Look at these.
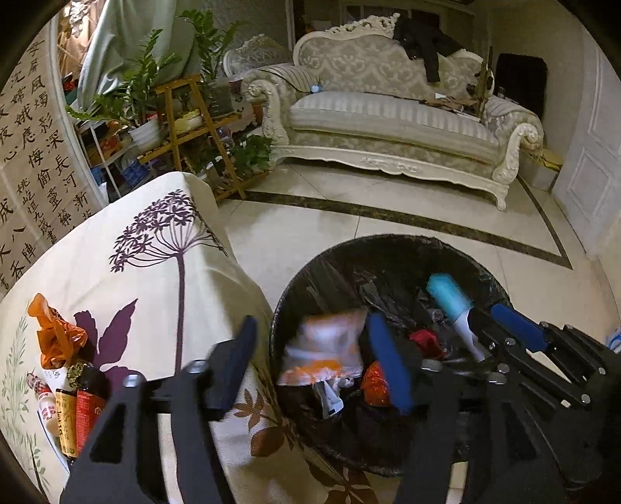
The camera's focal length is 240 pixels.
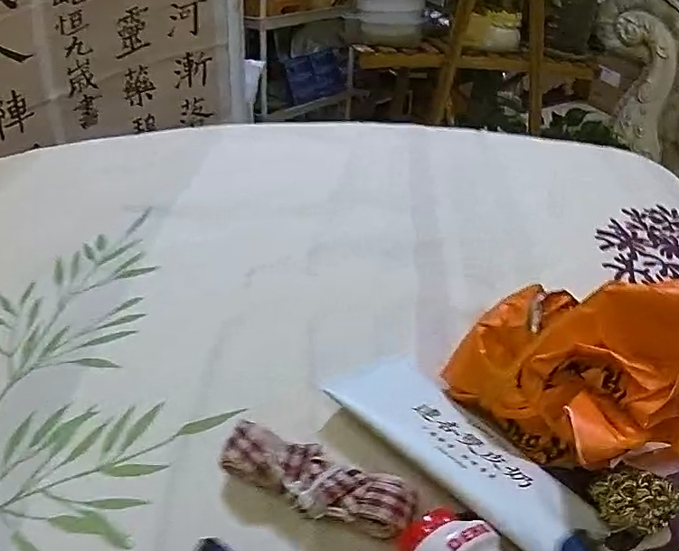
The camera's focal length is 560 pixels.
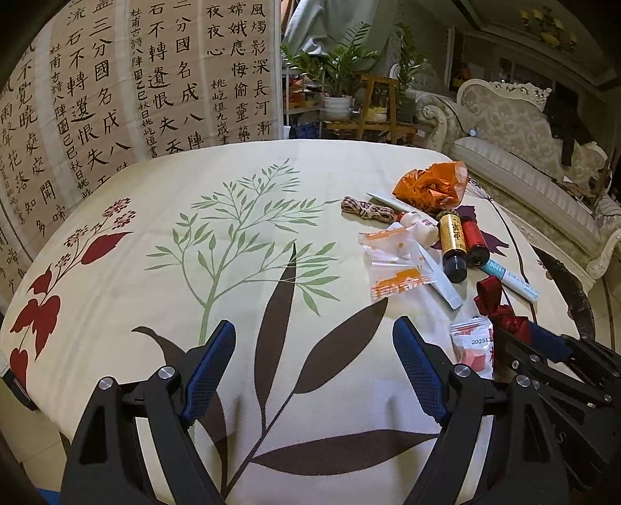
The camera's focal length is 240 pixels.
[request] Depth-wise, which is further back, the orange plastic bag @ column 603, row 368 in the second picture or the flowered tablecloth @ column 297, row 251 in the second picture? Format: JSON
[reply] {"value": "flowered tablecloth"}
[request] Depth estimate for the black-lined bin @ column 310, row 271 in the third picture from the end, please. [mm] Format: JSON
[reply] {"value_mm": 263}
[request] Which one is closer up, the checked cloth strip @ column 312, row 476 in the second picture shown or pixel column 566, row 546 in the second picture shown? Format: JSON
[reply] {"value": "pixel column 566, row 546 in the second picture shown"}
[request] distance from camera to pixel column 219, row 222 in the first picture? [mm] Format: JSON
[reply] {"value_mm": 365}
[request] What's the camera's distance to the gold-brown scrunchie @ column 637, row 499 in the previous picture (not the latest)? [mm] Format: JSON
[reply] {"value_mm": 121}
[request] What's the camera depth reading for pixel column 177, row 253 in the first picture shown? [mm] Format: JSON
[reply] {"value_mm": 176}
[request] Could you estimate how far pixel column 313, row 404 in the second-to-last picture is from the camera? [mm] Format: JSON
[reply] {"value_mm": 172}
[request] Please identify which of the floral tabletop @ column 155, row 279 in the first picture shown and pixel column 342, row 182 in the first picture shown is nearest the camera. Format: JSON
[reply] {"value": "floral tabletop @ column 155, row 279 in the first picture shown"}
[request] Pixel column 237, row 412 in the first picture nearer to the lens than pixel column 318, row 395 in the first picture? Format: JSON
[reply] {"value": true}
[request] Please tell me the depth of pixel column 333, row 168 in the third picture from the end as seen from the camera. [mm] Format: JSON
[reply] {"value_mm": 1484}
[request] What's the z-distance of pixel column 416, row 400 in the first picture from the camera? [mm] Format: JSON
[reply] {"value_mm": 59}
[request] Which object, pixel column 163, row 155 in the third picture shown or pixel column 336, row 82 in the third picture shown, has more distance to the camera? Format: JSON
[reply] {"value": "pixel column 336, row 82 in the third picture shown"}
